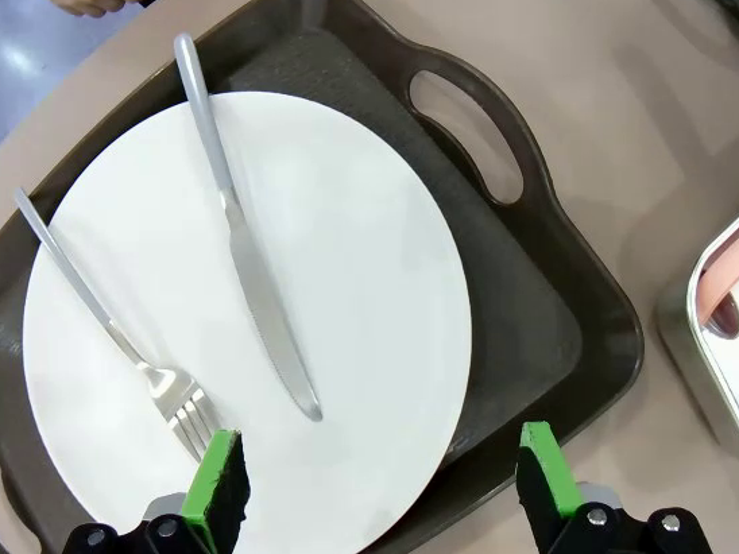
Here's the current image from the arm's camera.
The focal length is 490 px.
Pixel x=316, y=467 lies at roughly 220 mm from the camera.
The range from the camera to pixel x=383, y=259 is 227 mm.
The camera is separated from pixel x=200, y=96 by 241 mm.
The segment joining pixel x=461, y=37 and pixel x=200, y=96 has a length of 152 mm.
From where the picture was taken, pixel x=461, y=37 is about 262 mm away.
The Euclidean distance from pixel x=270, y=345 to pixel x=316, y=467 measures 63 mm.
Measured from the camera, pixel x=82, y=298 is 238 mm away.
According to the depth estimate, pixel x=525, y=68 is 254 mm from the camera.
